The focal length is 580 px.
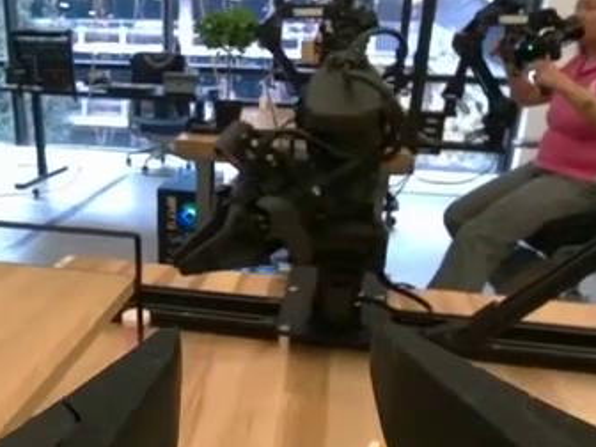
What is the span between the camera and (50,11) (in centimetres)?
395.3

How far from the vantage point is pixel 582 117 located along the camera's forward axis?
6.130ft

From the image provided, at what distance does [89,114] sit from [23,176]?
0.671 metres

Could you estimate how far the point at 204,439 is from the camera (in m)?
0.470

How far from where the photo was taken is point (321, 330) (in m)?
0.632

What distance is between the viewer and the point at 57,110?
4177 mm

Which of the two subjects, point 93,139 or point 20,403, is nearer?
point 20,403

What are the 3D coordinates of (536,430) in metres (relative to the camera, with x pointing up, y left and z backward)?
(-0.024, -0.027, -0.068)

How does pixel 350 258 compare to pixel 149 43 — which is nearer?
pixel 350 258

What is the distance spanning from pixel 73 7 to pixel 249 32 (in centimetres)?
252.6

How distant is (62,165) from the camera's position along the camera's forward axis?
418.3 centimetres

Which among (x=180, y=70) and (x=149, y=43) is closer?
(x=180, y=70)

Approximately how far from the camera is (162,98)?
3599 mm

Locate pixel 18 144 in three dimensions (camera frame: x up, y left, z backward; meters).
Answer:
(0.633, 2.227, -4.350)

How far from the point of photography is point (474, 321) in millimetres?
638

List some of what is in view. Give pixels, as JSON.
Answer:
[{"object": "person", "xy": [570, 123]}]

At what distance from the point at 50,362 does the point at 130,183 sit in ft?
13.100

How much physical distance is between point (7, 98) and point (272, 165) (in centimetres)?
444.6
